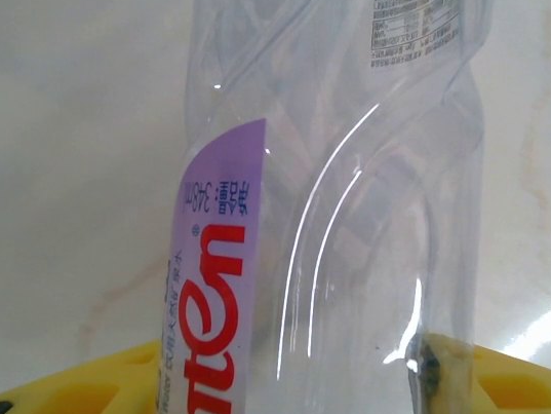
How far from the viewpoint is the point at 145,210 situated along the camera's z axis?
130 mm

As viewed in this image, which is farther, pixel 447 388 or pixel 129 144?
pixel 129 144

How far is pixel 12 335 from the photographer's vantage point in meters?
0.128

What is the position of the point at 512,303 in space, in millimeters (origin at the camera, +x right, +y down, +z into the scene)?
(82, 33, 135)

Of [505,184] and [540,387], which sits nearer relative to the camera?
[540,387]

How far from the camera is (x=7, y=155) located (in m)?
0.128

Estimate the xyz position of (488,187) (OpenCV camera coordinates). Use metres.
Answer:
(0.073, -0.007, 0.135)

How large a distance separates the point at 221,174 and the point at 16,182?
102mm

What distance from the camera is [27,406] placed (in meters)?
0.064

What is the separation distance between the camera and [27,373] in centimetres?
12.8

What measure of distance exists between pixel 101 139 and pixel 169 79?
0.094 feet

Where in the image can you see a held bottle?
(323, 217)

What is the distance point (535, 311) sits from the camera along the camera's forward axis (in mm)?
135

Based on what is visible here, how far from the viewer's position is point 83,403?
0.072 meters

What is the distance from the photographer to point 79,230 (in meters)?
0.129

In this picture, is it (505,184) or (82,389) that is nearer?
(82,389)

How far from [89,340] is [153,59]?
91mm

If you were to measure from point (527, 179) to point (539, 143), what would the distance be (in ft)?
0.044
